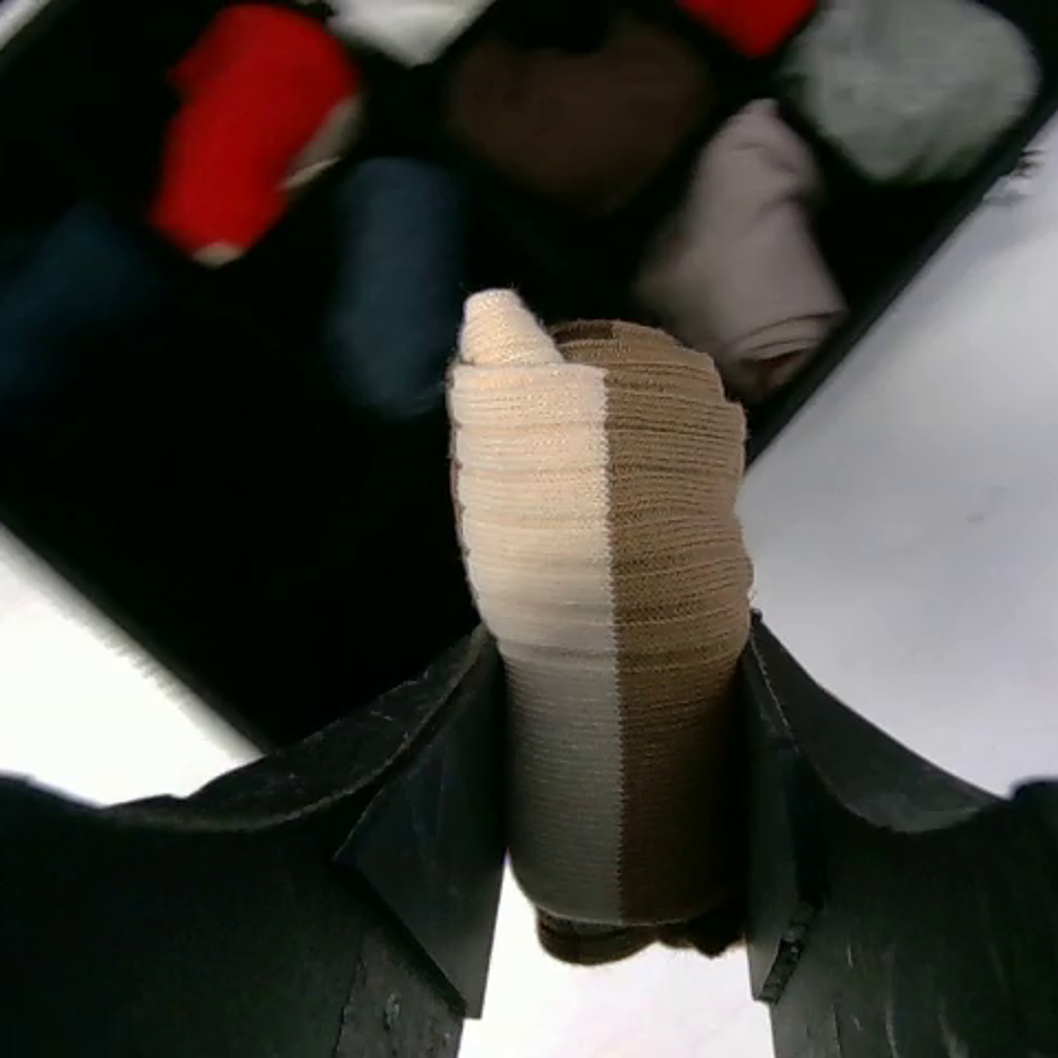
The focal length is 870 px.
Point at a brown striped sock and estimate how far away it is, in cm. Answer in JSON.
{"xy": [598, 435], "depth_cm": 10.6}
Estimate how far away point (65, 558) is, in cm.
24.0
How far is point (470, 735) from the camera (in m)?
0.101
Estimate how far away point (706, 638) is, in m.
0.112
